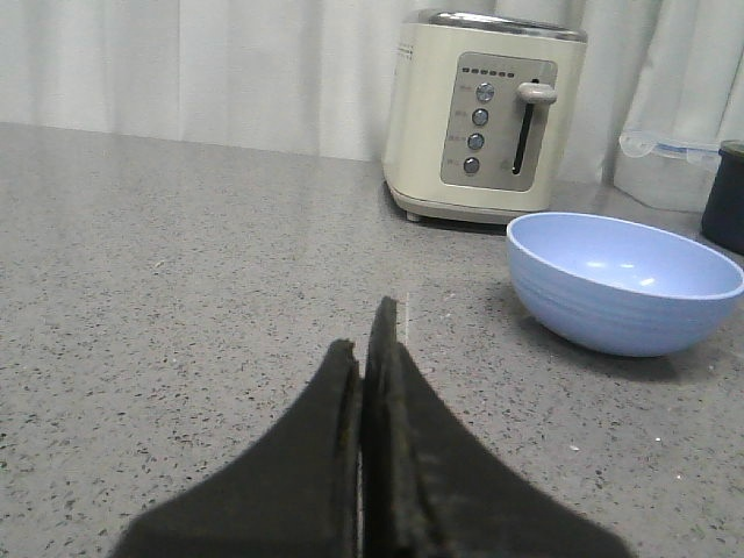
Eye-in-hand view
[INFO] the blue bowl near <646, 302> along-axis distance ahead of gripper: 161 mm
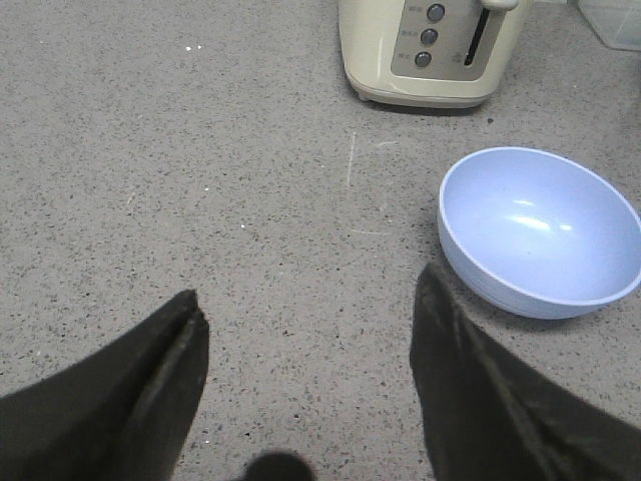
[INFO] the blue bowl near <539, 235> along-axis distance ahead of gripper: 245 mm
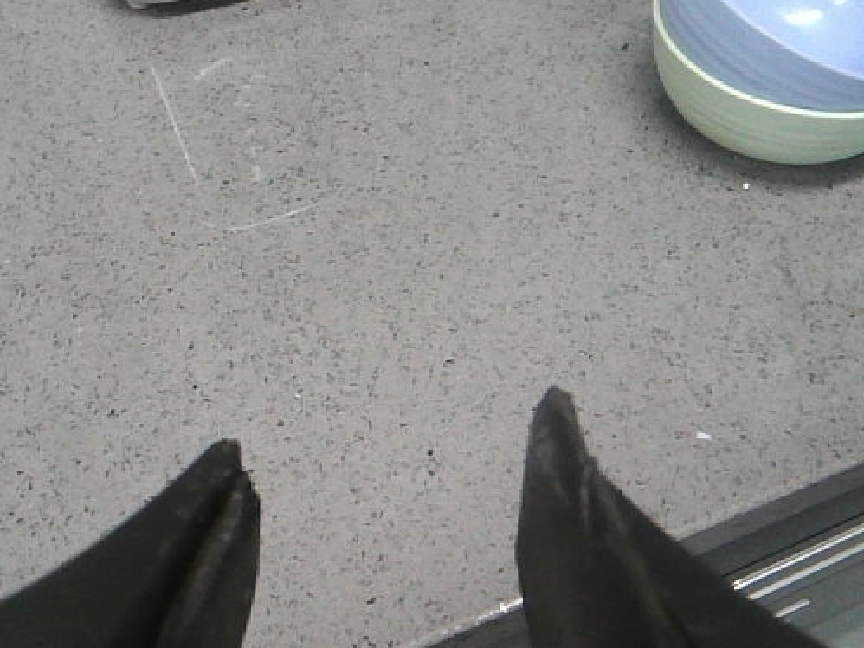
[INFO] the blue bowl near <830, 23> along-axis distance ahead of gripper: 339 mm
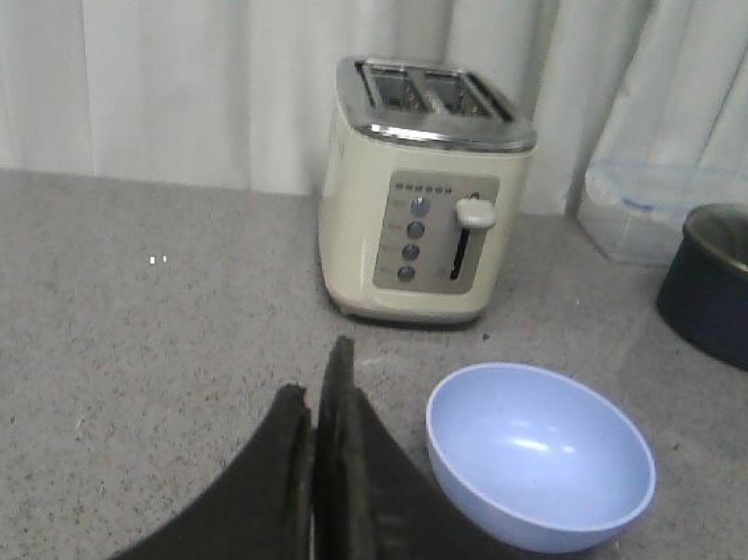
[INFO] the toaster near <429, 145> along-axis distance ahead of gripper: 372 mm
